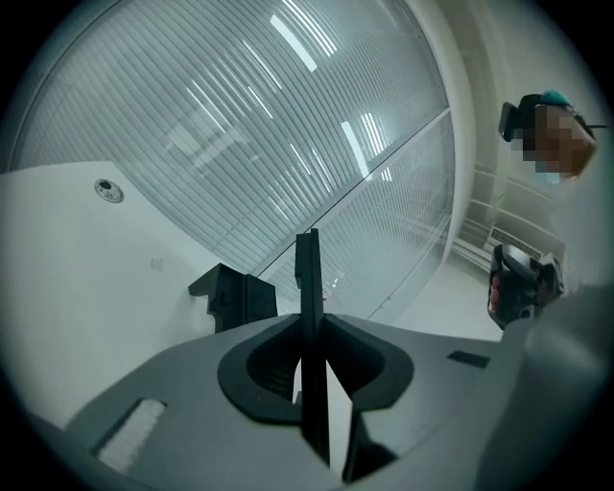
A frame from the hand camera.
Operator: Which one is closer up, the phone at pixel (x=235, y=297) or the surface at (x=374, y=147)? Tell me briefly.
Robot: The phone at pixel (x=235, y=297), I think.
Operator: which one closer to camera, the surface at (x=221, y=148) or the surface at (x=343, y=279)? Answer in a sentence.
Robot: It looks like the surface at (x=221, y=148) is nearer.
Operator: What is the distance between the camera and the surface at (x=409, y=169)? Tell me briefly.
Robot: Looks like 62.4 cm.
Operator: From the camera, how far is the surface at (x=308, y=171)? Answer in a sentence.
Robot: It's roughly 41.6 cm from the lens.
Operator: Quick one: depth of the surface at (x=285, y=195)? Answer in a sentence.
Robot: It's roughly 41.8 cm from the lens.
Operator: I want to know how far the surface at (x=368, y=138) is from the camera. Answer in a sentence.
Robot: It's about 45.5 cm away.
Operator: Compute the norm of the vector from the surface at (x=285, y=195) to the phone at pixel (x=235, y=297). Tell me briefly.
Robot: Estimated: 32.8 cm.
